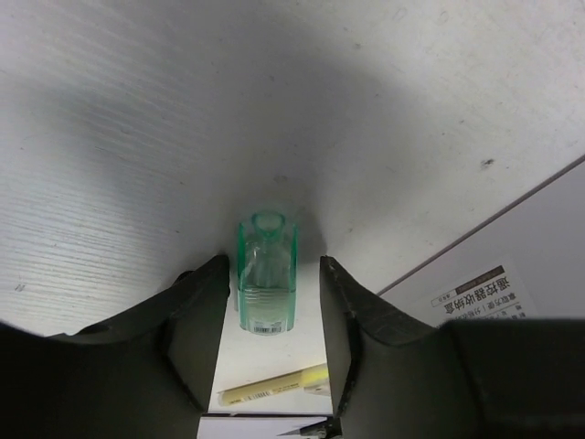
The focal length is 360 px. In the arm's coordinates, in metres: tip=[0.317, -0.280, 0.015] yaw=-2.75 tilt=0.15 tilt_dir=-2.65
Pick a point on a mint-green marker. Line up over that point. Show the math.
Mint-green marker: pixel (267, 274)
Where the gripper would land: (272, 263)
Error right in the picture ~ -0.003 m
Error up in the picture ~ 0.009 m (measured in the arm's xy plane; from this camera angle, the point appears below the landing spot)
Picture right, in the arm's axes = (cos(yaw), sin(yaw)) = (cos(-2.75), sin(-2.75)) = (-0.924, -0.382)
Picture up, in the arm's axes = (-sin(yaw), cos(yaw)) = (0.382, -0.924)
Move = error right * picture right + error up * picture up = -0.003 * (-0.924, -0.382) + 0.009 * (0.382, -0.924) = (0.006, -0.007) m
Target = tip + move = (0.317, -0.280) + (0.006, -0.007) = (0.323, -0.287) m
Distance to move = sqrt(0.006**2 + (-0.007)**2) = 0.009 m
Lined up to begin with (within 0.02 m)? 0.009 < 0.02, so yes
